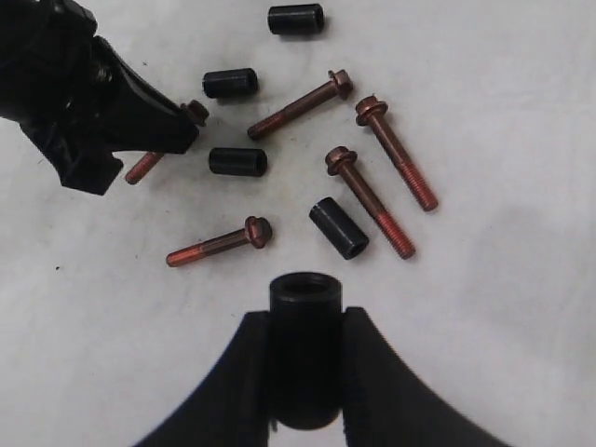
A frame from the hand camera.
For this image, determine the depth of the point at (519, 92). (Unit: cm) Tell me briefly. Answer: It's about 25.5 cm away.
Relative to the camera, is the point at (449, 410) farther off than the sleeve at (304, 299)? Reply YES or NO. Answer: NO
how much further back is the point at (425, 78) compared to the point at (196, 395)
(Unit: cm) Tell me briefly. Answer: Estimated 19.6 cm.
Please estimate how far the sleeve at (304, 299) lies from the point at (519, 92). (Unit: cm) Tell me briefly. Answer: roughly 21.1 cm
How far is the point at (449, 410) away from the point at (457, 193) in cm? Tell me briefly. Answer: Around 19.2 cm, point to point.
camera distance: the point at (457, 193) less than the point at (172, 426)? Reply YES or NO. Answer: NO
